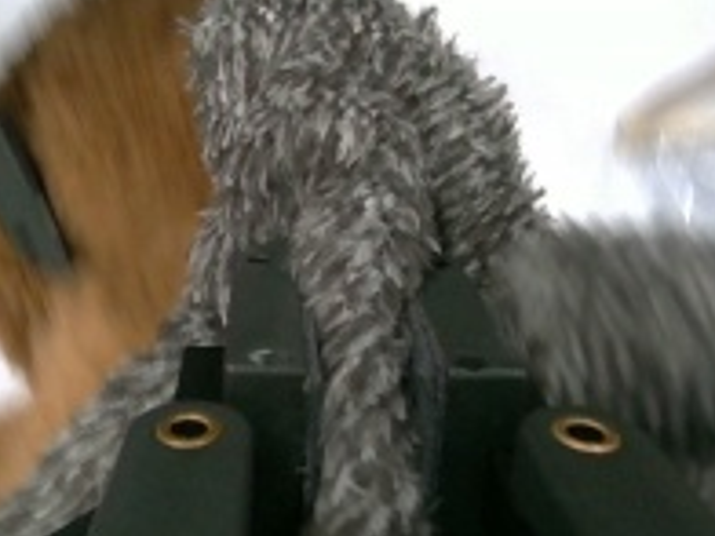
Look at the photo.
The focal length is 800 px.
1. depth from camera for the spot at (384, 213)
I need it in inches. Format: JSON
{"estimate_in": 3.9}
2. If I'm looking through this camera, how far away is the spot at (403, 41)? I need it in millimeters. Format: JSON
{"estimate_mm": 143}
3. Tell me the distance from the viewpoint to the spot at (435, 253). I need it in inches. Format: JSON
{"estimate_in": 4.1}
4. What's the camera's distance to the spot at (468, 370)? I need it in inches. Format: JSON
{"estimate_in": 3.1}
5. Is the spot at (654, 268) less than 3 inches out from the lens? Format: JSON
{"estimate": false}
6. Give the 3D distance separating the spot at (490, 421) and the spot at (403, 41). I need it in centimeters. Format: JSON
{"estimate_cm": 8.6}
